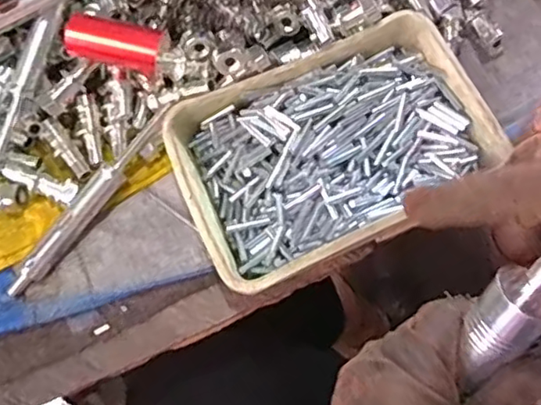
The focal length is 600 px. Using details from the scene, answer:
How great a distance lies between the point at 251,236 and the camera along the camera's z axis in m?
0.391

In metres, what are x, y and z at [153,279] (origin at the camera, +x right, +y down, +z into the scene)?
(-0.075, 0.049, 0.410)

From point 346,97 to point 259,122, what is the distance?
63 mm

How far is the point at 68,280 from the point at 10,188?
0.260 feet

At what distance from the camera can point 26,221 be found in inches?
17.00

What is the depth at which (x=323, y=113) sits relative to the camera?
405mm

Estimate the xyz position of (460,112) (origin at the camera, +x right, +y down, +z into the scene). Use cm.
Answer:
(13.1, -6.2, 39.7)

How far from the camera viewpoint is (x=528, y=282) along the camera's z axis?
0.827 ft

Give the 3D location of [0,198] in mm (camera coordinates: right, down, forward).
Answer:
(-180, -5, 421)

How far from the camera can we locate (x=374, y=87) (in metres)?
0.404

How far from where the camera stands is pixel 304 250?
1.258 feet

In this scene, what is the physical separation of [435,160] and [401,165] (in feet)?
0.077

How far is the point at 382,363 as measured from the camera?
0.285 m

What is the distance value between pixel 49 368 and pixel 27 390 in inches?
0.69

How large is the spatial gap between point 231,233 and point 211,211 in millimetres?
20

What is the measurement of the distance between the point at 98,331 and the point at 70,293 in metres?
0.031

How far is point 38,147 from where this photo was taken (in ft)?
1.475

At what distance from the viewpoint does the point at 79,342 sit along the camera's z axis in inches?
15.89
